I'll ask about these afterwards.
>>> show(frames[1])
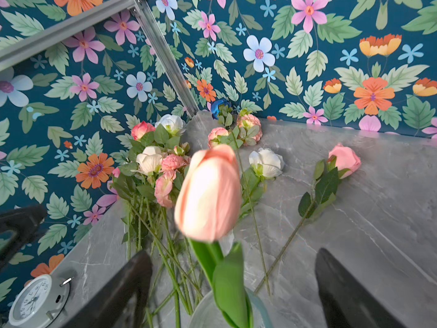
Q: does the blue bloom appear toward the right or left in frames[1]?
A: right
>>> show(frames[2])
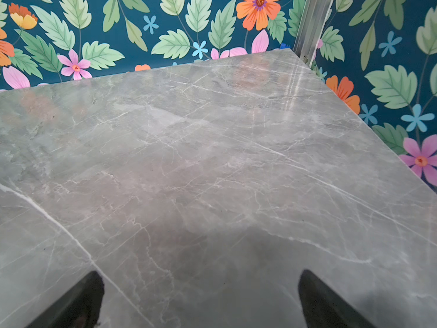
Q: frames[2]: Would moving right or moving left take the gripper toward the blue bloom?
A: left
